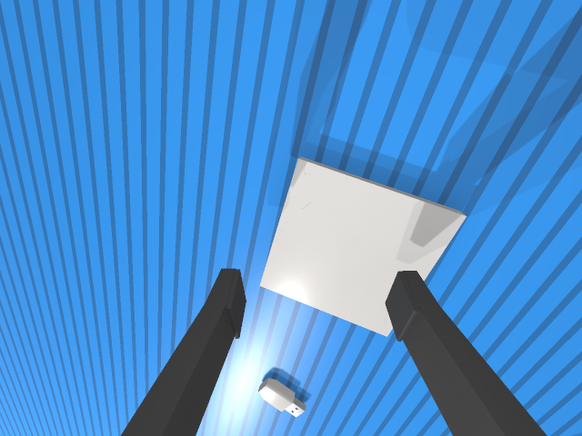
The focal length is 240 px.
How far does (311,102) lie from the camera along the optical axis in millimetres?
109

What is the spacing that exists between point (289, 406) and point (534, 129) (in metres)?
0.216

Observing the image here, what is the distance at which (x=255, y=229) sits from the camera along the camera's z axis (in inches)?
5.46

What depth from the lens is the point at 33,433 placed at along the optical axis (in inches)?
12.98

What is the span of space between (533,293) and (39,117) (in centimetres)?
28.6

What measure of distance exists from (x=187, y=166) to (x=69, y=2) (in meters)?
0.092

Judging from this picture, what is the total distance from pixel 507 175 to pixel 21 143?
0.270 m

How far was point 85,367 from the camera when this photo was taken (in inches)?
9.29

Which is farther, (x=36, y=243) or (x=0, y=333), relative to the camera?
(x=0, y=333)

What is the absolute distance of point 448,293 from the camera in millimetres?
127

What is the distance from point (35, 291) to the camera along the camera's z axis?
20.8 cm

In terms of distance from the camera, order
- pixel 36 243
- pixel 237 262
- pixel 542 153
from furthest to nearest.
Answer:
pixel 36 243 > pixel 237 262 > pixel 542 153

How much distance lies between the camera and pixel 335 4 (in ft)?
0.311

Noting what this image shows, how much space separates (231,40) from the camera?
0.107 metres

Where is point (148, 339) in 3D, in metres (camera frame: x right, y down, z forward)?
(-0.116, 0.099, 0.198)

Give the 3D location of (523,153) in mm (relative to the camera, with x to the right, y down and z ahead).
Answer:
(95, -26, 98)

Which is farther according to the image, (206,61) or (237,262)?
(237,262)
